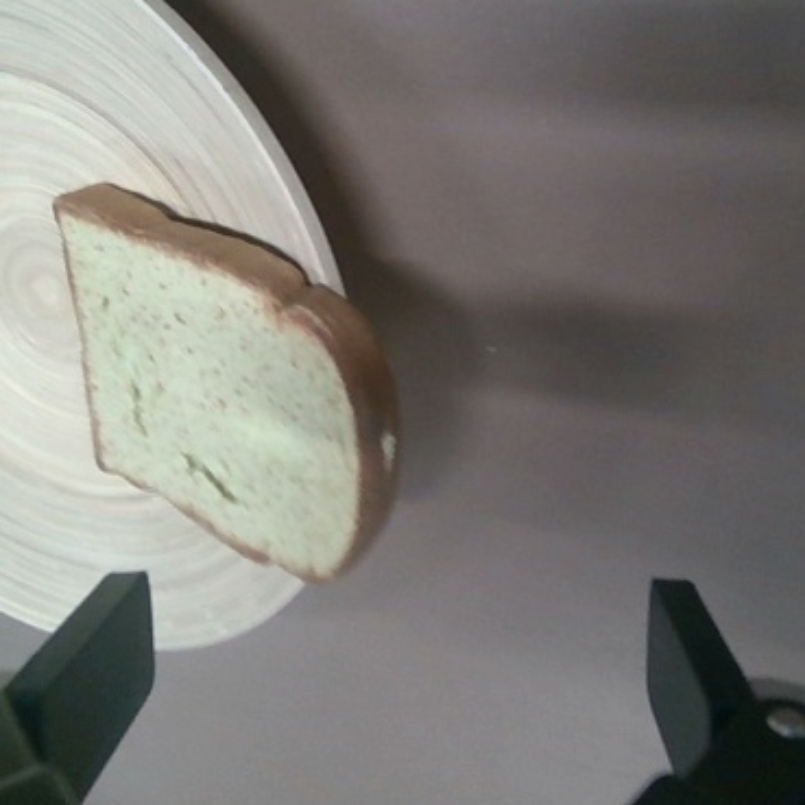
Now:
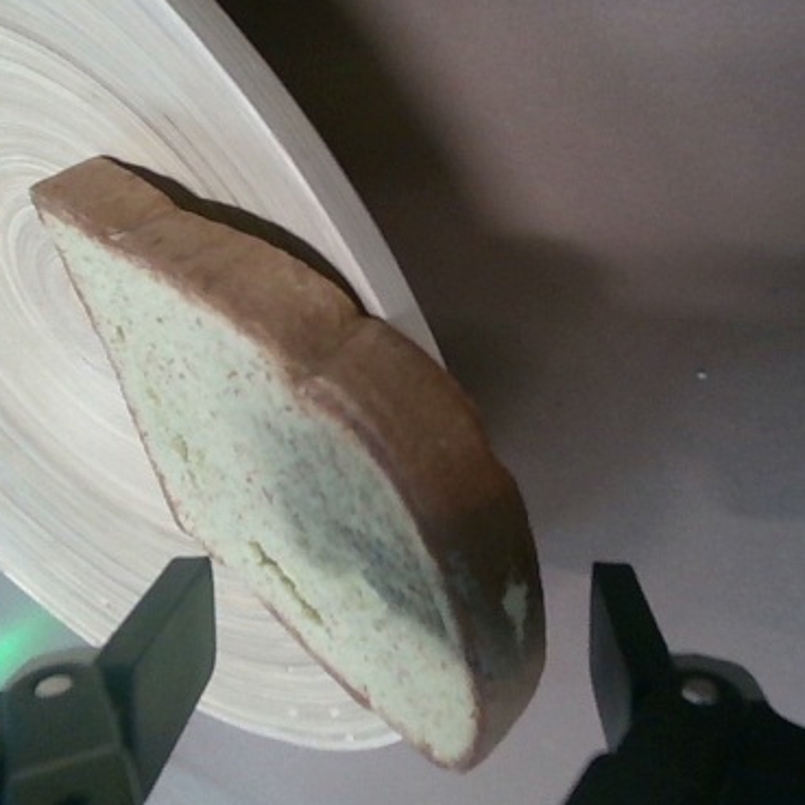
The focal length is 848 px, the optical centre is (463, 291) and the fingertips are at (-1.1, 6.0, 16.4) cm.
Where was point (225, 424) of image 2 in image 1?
[200, 355]
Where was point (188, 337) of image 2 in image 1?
[189, 294]
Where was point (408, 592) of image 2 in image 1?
[325, 441]
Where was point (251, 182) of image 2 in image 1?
[236, 205]
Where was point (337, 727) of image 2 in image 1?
[210, 625]
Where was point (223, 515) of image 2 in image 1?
[166, 437]
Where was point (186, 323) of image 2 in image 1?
[190, 285]
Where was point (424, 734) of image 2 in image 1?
[311, 560]
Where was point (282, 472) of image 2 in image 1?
[244, 379]
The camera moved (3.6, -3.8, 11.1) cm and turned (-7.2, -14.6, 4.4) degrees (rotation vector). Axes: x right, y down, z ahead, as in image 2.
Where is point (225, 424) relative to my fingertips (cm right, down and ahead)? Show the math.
Same point in image 1: (200, 355)
Lens distortion: small
With the camera's turn undone = (200, 355) rotated by (7.2, 14.6, -4.4) degrees = (426, 258)
Disparity in x = 426 − 225 = 201 px
Pixels from centre = 426 − 463 = -37 px
Depth = (focal length × move right − pixels from centre × move ahead) / disparity = (848 × 3.6 − (-37) × 11.1) / 201 = (3052.8 − (-410.7)) / 201 = 3463.5 / 201 = 17.2 cm
Right of the camera = (x − centre x) × depth / focal length = (225 − 463) × 17.2 / 848 = -4.8 cm
Down from the camera = (y − centre y) × depth / focal length = (424 − 291) × 17.2 / 848 = 2.7 cm
Offset = (right, down, depth) − fingertips = (-4.8, 2.7, 17.2) − (-1.1, 6.0, 16.4) = (-3.7, -3.3, 0.8) cm
Between the fingers? no
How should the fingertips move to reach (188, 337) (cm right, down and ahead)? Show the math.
Same point in image 1: (189, 294)
Lens distortion: small
With the camera's turn undone = (189, 294) rotated by (7.2, 14.6, -4.4) degrees = (410, 201)
Disparity in x = 410 − 188 = 222 px
Pixels from centre = 410 − 463 = -53 px
Depth = (focal length × move right − pixels from centre × move ahead) / disparity = (848 × 3.6 − (-53) × 11.1) / 222 = (3052.8 − (-588.3)) / 222 = 3641.1 / 222 = 16.4 cm
Right of the camera = (x − centre x) × depth / focal length = (188 − 463) × 16.4 / 848 = -5.3 cm
Down from the camera = (y − centre y) × depth / focal length = (337 − 291) × 16.4 / 848 = 0.9 cm
Offset = (right, down, depth) − fingertips = (-5.3, 0.9, 16.4) − (-1.1, 6.0, 16.4) = (-4.2, -5.1, 0.0) cm
Between the fingers? no
